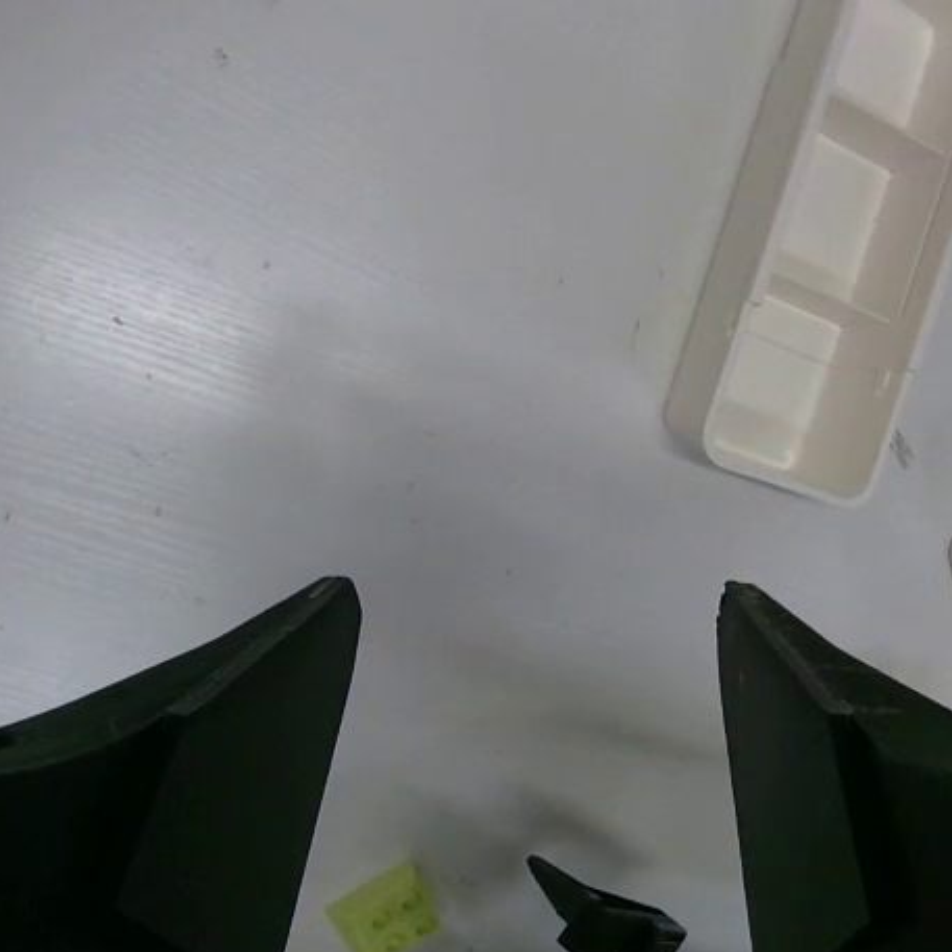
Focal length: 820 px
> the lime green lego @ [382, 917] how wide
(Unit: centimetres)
4.6 centimetres.
